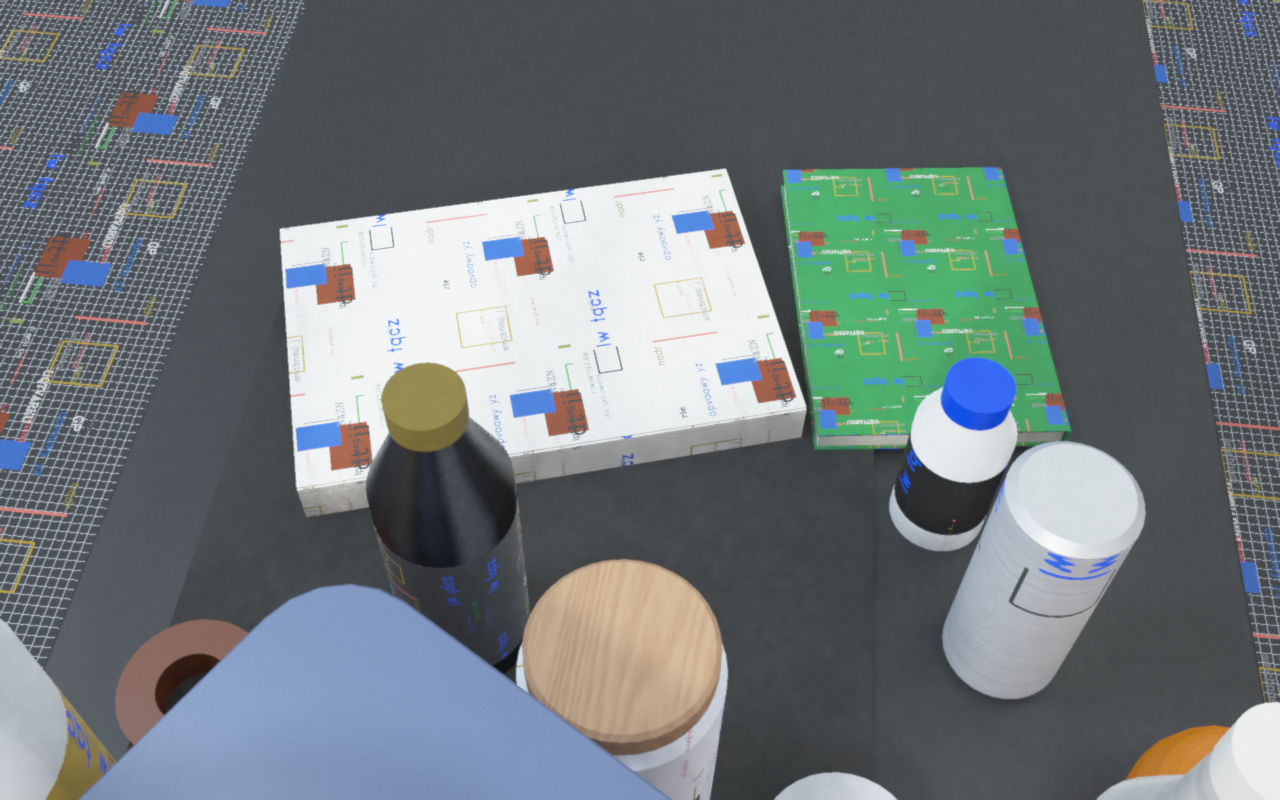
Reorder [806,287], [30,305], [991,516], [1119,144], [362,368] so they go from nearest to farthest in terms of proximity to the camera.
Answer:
[991,516] → [362,368] → [806,287] → [1119,144] → [30,305]

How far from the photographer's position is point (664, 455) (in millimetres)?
681

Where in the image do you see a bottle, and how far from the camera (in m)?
[955,456], 0.599 m

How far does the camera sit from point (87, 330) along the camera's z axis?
1.870 metres

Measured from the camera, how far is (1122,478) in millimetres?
524

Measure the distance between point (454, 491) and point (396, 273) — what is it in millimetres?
251

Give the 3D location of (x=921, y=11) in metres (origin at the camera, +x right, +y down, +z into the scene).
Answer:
(0.185, -0.256, 0.899)

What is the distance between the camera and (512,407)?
2.202 ft

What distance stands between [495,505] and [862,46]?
492mm

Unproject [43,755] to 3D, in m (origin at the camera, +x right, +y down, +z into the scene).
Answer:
(-0.183, 0.109, 0.419)

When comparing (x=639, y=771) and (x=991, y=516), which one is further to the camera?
(x=991, y=516)

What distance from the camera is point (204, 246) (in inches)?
77.33

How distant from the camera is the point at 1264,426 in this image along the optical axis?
1801mm

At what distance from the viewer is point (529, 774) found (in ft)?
1.341

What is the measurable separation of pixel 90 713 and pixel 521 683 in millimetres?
241

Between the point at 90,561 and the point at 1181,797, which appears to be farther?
the point at 90,561

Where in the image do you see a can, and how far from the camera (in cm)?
[1041, 567], 52.0 cm

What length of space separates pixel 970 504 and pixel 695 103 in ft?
1.112

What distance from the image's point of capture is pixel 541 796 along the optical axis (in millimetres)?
405
